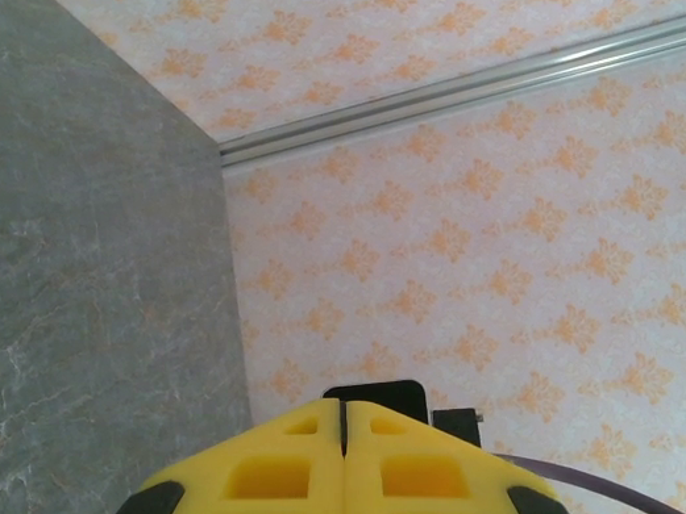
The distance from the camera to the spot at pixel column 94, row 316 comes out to 394mm.
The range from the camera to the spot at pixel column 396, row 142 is 727mm.
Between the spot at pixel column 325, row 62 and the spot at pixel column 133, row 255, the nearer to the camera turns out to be the spot at pixel column 133, row 255.
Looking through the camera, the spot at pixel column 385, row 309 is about 690mm away.
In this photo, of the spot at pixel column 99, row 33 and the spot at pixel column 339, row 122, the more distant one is the spot at pixel column 339, row 122.
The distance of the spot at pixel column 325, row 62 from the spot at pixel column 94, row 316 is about 396mm.
